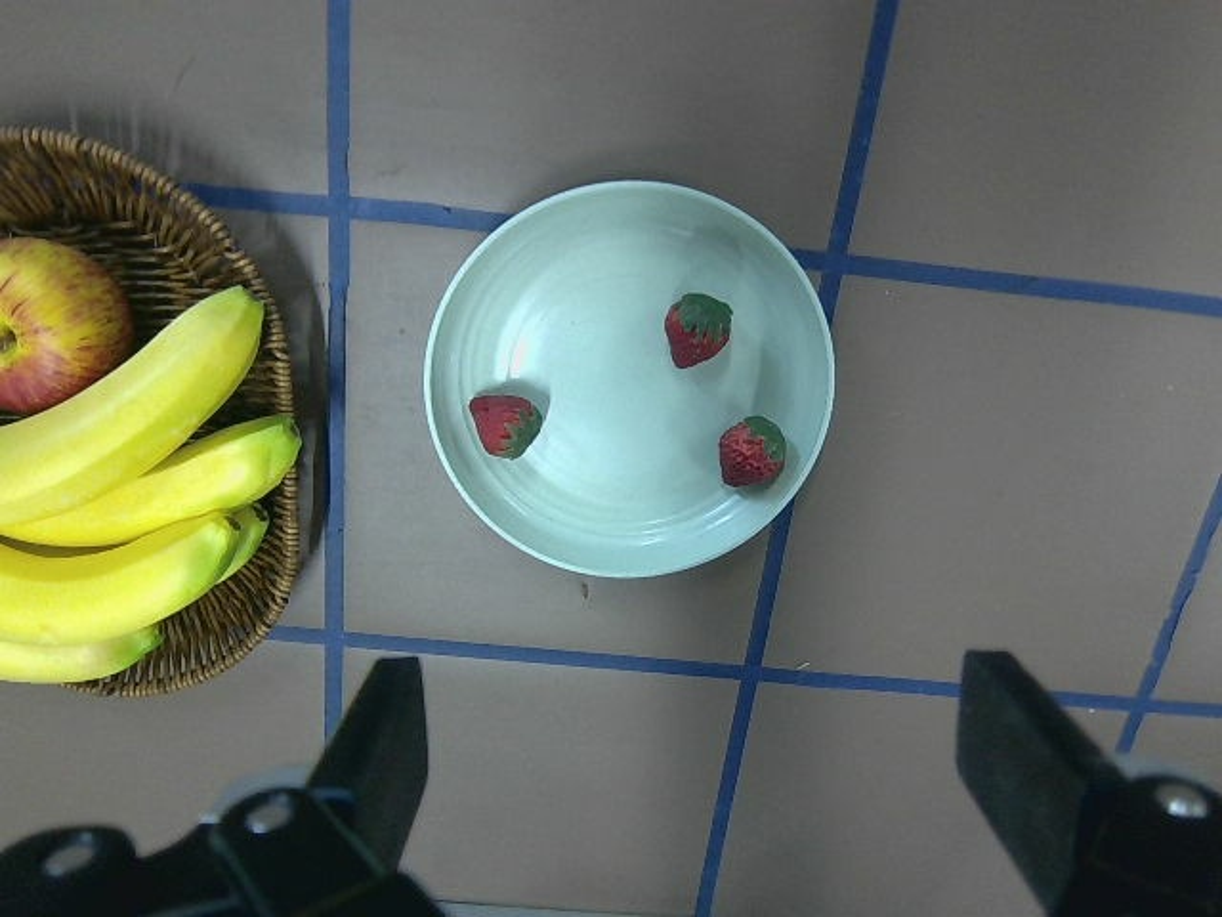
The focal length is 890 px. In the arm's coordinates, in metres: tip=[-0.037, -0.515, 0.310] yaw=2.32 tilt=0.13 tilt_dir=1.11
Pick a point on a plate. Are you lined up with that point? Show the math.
Plate: pixel (611, 287)
Where the gripper would land: (633, 339)
Error right in the picture ≈ -0.011 m
Error up in the picture ≈ 0.026 m
Picture right, in the arm's axes = (cos(yaw), sin(yaw)) = (cos(2.32), sin(2.32)) = (-0.681, 0.732)
Picture up, in the arm's axes = (-sin(yaw), cos(yaw)) = (-0.732, -0.681)
Move = error right × picture right + error up × picture up = -0.011 × (-0.681, 0.732) + 0.026 × (-0.732, -0.681) = (-0.012, -0.026) m
New position = tip + move = (-0.037, -0.515) + (-0.012, -0.026) = (-0.049, -0.541) m
Distance to move = √((-0.012)² + (-0.026)²) = 0.029 m
Lined up (within 0.02 m)? 0.029 ≥ 0.02, so no
